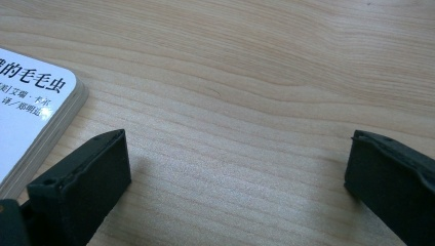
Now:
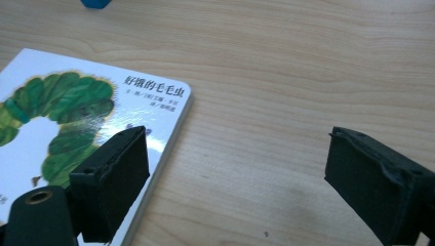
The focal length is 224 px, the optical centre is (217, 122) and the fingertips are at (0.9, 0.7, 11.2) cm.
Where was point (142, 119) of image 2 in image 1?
out of view
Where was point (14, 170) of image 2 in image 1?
out of view
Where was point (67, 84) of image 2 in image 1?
out of view
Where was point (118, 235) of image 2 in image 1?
out of view
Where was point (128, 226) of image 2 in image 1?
out of view
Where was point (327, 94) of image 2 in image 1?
[281, 103]
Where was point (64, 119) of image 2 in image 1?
out of view
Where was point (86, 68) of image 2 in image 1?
out of view
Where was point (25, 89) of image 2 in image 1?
out of view
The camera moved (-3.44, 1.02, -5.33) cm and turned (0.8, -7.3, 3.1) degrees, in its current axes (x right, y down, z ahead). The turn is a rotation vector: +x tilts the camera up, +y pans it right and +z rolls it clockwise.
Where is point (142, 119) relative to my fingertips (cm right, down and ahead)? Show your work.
Match in image 1: out of view, so can't triangulate
Depth ≈ 15.9 cm
Right of the camera = (x - centre x) × depth / focal length = (142 - 217) × 15.9 / 224 = -5.3 cm
Down from the camera = (y - centre y) × depth / focal length = (119 - 122) × 15.9 / 224 = -0.2 cm
Offset = (right, down, depth) - fingertips = (-5.3, -0.2, 15.9) - (0.9, 0.7, 11.2) = (-6.2, -0.9, 4.7) cm
Between the fingers? no
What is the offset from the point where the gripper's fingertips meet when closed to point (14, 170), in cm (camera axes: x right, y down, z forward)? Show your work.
Match in image 1: out of view, so can't triangulate
Depth ≈ 15.1 cm
Right of the camera = (x - centre x) × depth / focal length = (14 - 217) × 15.1 / 224 = -13.7 cm
Down from the camera = (y - centre y) × depth / focal length = (170 - 122) × 15.1 / 224 = 3.2 cm
Offset = (right, down, depth) - fingertips = (-13.7, 3.2, 15.1) - (0.9, 0.7, 11.2) = (-14.6, 2.5, 3.9) cm
Between the fingers? no
